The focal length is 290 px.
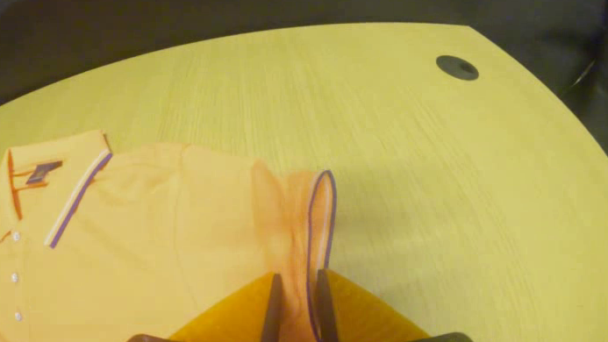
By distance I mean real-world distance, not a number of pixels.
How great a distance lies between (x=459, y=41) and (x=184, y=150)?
395 millimetres

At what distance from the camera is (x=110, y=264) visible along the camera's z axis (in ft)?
0.474

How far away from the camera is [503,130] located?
0.210 m

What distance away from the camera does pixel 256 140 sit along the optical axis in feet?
0.699

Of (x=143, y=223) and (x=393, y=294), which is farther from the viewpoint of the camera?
(x=143, y=223)

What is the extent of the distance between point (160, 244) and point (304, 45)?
292 millimetres

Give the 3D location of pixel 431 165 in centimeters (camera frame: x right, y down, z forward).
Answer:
(9.3, -0.4, 19.0)

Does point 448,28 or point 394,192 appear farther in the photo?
point 448,28

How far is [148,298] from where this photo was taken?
0.135m

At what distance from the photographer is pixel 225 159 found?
20.2 cm

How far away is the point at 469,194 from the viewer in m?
0.172

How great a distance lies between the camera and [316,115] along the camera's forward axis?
22.9cm

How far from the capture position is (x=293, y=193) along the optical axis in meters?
0.183

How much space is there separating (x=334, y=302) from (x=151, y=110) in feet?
0.830

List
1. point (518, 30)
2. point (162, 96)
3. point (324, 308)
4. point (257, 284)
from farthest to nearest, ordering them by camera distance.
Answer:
point (518, 30) > point (162, 96) > point (257, 284) > point (324, 308)

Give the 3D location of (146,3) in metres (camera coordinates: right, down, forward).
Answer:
(-0.207, -0.247, 0.264)

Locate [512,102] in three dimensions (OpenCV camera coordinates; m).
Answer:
(0.229, -0.081, 0.236)

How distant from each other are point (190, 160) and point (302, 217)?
0.326 feet

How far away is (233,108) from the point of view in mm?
240

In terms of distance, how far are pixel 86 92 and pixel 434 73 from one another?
438 mm

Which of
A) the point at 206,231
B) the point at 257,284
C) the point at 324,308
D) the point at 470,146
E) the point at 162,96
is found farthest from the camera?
the point at 162,96

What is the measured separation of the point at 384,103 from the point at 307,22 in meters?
0.219

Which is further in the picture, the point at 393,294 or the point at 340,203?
the point at 340,203
